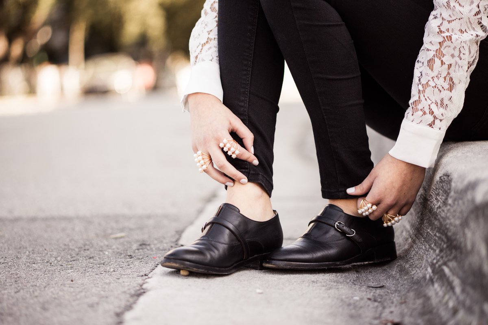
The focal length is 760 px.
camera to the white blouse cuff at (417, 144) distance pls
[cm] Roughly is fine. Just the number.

137

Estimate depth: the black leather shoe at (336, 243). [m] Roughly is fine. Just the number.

1.46

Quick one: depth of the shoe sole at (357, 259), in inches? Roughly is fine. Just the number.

58

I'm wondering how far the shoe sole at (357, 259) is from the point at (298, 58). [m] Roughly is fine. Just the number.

0.41

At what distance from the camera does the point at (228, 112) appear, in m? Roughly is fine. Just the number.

1.45

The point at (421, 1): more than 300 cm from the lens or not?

No

